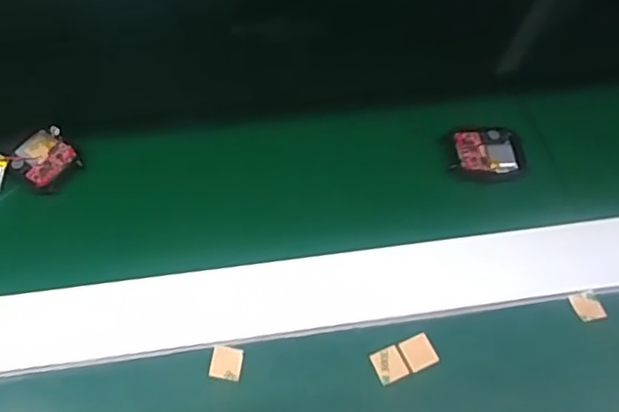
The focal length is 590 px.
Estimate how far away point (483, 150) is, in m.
0.370
